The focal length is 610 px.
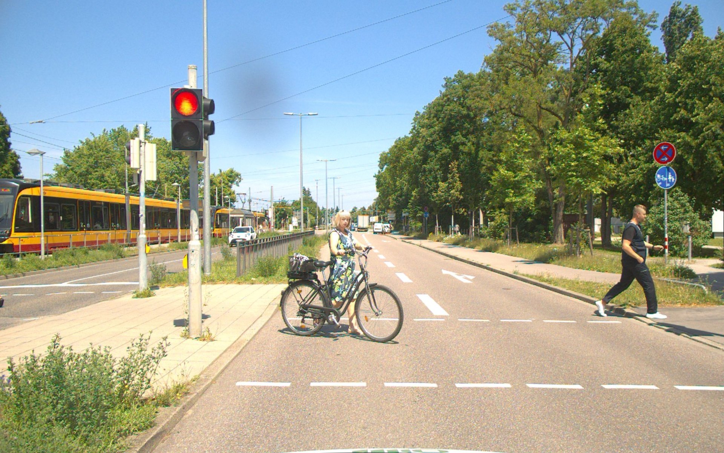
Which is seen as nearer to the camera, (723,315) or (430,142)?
(723,315)

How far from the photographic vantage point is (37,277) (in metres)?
20.1

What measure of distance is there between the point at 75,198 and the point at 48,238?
3539 mm

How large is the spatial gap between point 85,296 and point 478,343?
9676 mm

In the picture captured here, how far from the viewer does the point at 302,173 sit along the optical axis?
137 ft

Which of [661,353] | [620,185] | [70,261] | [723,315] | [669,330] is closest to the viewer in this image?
[661,353]

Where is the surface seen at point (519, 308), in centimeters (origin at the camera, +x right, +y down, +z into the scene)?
(278, 149, 1114)

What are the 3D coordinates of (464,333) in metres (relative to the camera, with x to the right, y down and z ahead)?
(1.36, 1.49, 8.60)

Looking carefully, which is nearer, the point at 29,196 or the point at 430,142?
the point at 29,196

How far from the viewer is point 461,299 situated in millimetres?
12412

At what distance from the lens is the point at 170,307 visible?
34.6 ft

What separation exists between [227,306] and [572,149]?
1527 centimetres

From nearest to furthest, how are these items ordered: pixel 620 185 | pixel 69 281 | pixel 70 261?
pixel 69 281
pixel 70 261
pixel 620 185

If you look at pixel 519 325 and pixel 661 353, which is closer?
pixel 661 353

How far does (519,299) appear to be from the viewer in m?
12.4

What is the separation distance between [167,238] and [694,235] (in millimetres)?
35850

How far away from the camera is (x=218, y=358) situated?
6.81 meters

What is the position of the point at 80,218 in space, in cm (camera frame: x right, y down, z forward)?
(-1553, -22, 3289)

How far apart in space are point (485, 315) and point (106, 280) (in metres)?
12.8

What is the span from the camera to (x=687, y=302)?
35.9 ft

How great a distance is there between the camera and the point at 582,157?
2167 cm

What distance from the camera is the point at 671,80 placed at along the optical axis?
3154cm

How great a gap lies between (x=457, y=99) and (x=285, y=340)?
53.7 meters
